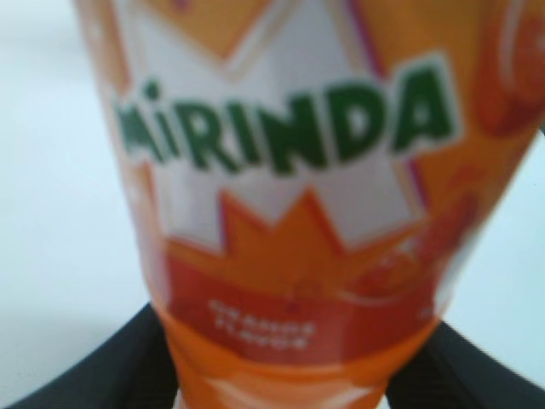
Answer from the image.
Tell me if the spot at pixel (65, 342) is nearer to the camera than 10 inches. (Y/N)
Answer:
Y
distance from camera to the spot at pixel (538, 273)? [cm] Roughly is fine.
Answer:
19 centimeters
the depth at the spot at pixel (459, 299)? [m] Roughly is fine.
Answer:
0.18 meters
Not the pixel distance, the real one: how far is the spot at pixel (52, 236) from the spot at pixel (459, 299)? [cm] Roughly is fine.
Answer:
19 centimeters
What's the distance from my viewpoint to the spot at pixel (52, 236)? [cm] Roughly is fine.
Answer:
20 centimeters
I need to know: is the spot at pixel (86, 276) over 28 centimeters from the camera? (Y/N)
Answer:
N
